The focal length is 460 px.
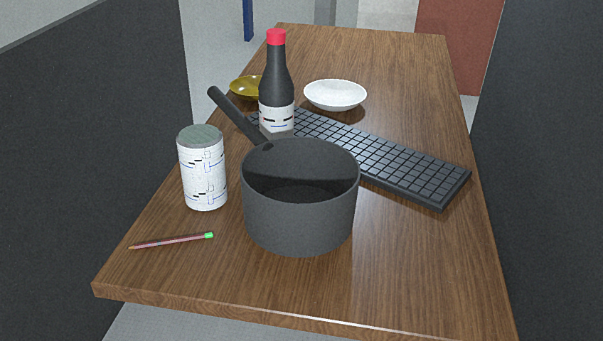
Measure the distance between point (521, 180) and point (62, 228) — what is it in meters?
1.052

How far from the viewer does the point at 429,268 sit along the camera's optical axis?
62.7 cm

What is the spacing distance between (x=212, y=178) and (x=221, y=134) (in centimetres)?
6.6

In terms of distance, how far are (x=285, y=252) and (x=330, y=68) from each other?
26.71 inches

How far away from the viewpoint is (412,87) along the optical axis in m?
1.107

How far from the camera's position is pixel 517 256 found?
1.010 metres

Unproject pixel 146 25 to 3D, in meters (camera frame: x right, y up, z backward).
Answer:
(-0.448, 0.420, -1.341)

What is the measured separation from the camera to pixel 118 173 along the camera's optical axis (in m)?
1.282

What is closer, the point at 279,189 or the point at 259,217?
the point at 259,217

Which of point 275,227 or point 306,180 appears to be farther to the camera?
point 306,180

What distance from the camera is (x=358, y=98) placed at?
1.018 metres

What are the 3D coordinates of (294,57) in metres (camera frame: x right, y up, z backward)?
(-0.018, 0.307, -1.250)

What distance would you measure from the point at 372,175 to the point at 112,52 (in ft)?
2.590

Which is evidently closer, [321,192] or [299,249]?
[299,249]

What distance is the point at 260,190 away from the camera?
0.737m

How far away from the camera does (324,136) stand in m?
0.876

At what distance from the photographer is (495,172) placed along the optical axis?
1.252m
